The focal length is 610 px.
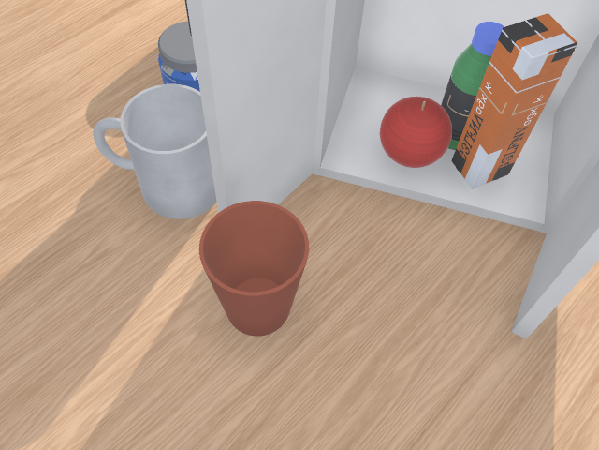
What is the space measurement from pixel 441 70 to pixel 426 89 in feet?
0.089

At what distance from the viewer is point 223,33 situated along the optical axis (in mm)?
380

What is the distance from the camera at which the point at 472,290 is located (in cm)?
56.9

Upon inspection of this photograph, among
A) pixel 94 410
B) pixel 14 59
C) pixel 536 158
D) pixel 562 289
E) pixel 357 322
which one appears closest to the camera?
pixel 562 289

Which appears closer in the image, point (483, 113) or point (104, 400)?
point (104, 400)

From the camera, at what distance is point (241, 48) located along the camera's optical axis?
40.4 centimetres

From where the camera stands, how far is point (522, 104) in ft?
1.705

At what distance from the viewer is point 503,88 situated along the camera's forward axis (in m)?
0.513

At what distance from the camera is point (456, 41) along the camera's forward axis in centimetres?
63.4

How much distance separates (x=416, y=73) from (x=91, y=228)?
0.387 metres

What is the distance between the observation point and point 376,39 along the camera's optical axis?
0.662 metres

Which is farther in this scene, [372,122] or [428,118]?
[372,122]

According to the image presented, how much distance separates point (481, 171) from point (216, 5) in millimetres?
331

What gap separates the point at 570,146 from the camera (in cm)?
57.5

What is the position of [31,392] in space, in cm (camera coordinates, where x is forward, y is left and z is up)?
(50.6, 22.3, -13.9)

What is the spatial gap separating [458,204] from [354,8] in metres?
0.214

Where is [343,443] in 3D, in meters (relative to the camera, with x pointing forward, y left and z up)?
(0.492, -0.036, -0.176)
